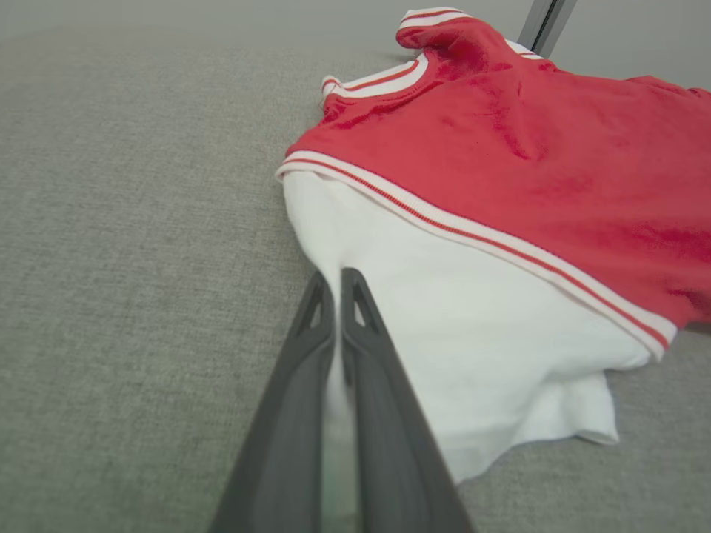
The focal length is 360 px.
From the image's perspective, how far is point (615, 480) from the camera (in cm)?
11.4

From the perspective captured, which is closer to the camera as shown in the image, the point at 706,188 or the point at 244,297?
the point at 244,297

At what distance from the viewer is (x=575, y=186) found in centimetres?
19.0

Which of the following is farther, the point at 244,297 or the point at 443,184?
the point at 443,184

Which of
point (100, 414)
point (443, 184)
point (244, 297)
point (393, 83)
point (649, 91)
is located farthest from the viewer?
point (649, 91)

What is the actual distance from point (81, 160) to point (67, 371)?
115 mm

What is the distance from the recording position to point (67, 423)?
10.2cm

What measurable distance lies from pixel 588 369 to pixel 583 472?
33mm

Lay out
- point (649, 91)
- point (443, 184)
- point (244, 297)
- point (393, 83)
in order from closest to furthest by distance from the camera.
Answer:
point (244, 297), point (443, 184), point (393, 83), point (649, 91)

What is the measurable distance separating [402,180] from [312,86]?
13.6 centimetres

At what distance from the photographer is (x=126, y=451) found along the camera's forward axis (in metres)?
0.100

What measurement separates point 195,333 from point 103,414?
0.113 feet

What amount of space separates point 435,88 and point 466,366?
208 millimetres

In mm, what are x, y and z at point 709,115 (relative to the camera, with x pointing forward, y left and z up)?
(249, -253, 108)

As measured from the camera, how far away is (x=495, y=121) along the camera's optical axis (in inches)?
8.92

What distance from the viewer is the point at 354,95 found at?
0.217 metres

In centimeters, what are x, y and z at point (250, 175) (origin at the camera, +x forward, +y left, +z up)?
(17.8, 5.2, 4.6)

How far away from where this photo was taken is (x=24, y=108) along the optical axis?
0.201m

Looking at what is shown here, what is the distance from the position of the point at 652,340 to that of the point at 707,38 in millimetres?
775

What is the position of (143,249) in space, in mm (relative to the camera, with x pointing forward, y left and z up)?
(143, 85, 7)

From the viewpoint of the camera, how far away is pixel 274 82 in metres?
0.255

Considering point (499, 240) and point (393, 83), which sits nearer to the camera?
point (499, 240)

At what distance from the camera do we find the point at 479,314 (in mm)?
129
